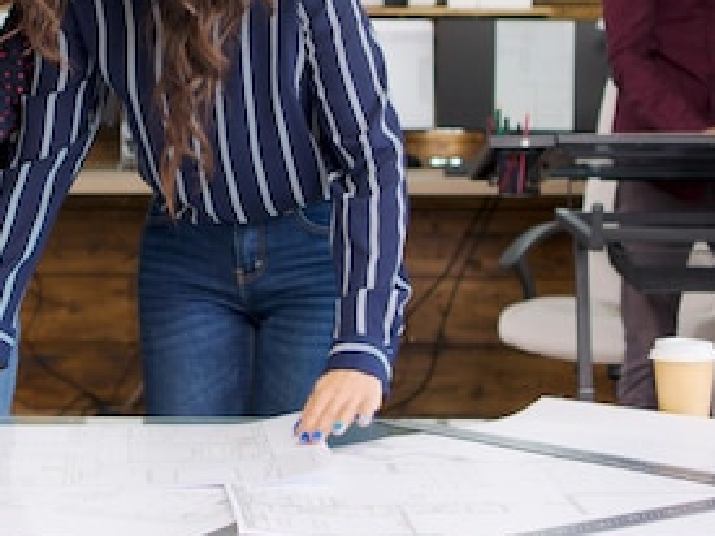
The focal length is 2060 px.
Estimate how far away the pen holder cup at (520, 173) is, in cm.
362.7
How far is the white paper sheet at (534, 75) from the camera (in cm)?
553.5
